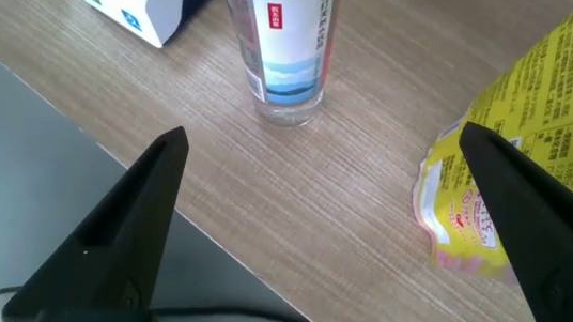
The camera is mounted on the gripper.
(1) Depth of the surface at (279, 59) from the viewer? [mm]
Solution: 177 millimetres
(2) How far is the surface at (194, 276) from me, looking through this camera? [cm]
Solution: 100.0 centimetres
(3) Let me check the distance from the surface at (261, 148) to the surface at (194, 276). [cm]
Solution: 83.4 centimetres
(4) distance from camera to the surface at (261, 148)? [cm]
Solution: 27.7 centimetres
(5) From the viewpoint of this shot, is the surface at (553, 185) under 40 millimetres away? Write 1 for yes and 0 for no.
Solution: 0
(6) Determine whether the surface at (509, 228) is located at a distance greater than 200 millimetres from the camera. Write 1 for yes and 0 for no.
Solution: 0
